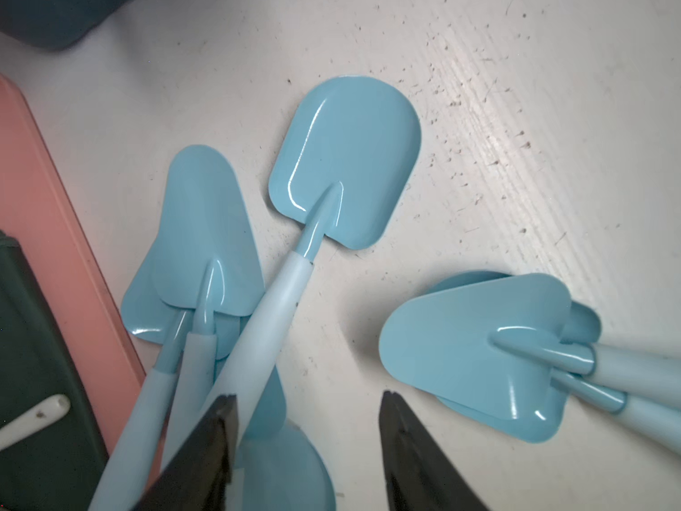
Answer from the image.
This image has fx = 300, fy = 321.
how much further forward from the gripper tips to the pink tray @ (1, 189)
(in inches)
=> 5.8
Along the gripper's forward direction, how far do the fingertips have left to the shovel @ (345, 161) in inches?
=> 4.5
If the gripper were to line up with the pink tray, would it shift left or right?
=> left
Relative to the gripper's current aim, how far over and up or down is the shovel @ (345, 161) in inches? Use signs: + is left and up.
=> [-0.8, 1.7]
